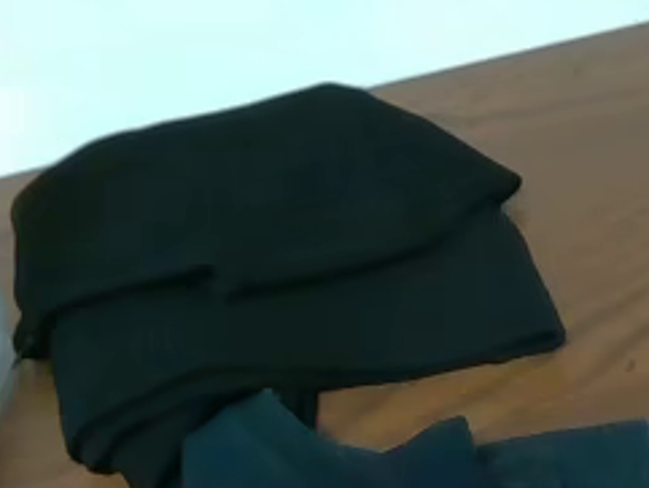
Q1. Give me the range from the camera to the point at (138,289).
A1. 0.370 m, roughly.

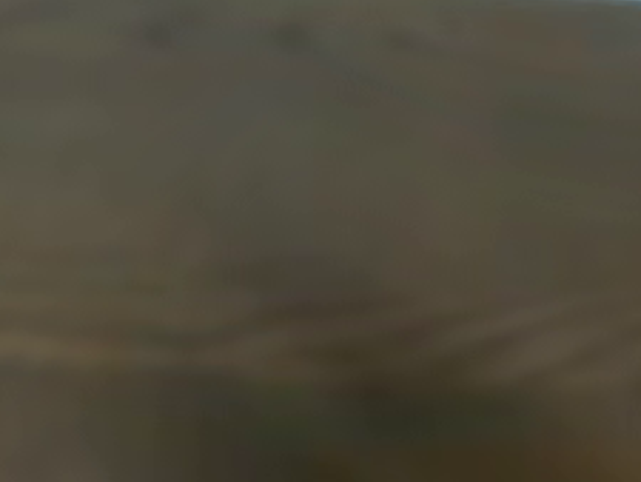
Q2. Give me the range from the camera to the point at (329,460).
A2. 0.425 m, roughly.

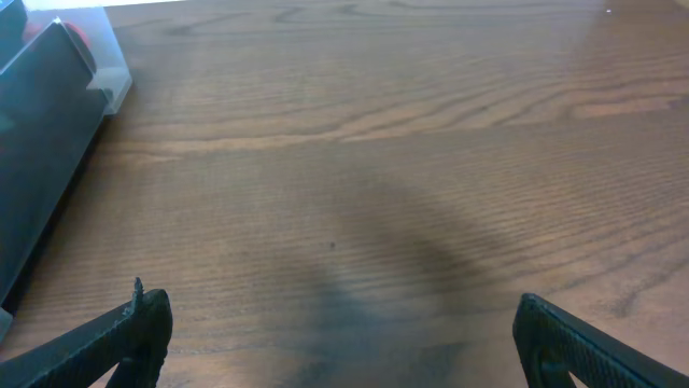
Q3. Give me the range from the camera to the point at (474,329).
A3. 0.211 m, roughly.

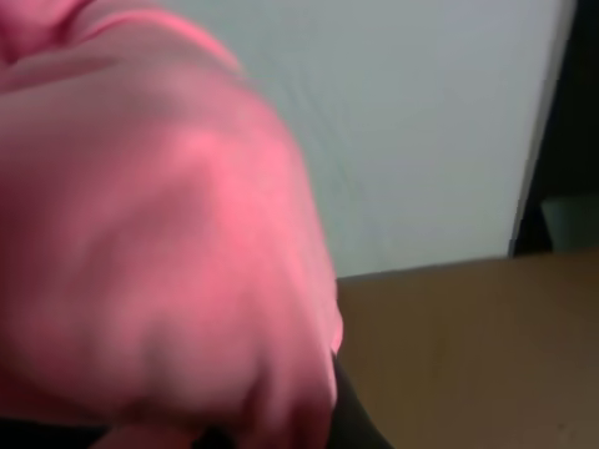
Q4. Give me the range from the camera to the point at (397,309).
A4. 0.817 m, roughly.

